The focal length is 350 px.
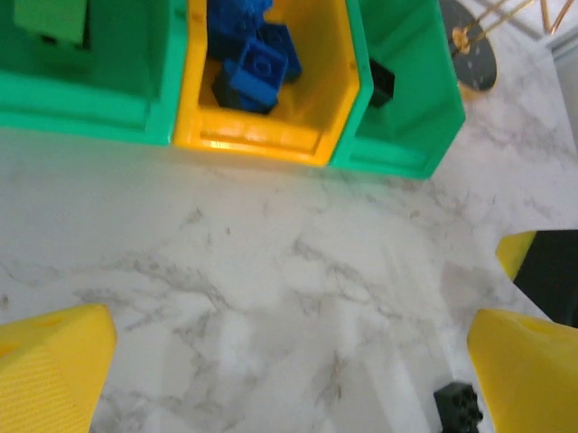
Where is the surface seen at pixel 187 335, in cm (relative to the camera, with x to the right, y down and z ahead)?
(-6.5, 7.8, 22.9)

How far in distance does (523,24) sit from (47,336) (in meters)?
0.831

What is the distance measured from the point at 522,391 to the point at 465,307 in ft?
1.062

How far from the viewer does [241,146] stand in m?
0.248

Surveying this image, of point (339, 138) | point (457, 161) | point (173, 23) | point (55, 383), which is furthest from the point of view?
point (457, 161)

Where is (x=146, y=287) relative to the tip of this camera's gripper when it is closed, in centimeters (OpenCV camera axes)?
(-9.1, 1.7, 13.0)

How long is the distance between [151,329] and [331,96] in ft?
0.670

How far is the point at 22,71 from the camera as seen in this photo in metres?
0.218

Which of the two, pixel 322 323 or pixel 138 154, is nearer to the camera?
pixel 138 154

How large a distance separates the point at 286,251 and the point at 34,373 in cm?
21.8

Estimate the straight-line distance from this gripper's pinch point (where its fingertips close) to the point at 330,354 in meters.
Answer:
0.199

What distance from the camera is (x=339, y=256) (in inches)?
11.94

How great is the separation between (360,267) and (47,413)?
0.265 m

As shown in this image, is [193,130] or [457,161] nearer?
[193,130]

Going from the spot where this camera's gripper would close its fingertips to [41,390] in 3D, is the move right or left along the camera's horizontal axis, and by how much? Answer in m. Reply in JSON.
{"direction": "left", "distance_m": 0.050}

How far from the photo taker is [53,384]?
73 mm

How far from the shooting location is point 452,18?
0.467m

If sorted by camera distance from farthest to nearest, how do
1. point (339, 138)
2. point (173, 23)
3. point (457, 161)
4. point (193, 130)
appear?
1. point (457, 161)
2. point (339, 138)
3. point (193, 130)
4. point (173, 23)

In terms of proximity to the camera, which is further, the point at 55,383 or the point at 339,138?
the point at 339,138

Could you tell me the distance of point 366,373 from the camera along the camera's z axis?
286 mm

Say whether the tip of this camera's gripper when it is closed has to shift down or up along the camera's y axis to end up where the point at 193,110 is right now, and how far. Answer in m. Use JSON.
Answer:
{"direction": "up", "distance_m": 0.095}

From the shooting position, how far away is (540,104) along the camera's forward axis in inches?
22.97

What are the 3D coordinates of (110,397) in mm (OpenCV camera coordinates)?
(-101, 105, 200)

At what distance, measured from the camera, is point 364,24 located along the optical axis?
361 mm

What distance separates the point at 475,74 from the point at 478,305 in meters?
0.298

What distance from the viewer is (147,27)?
0.267 metres

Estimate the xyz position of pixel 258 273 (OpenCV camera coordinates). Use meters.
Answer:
(-0.022, 0.044, 0.264)
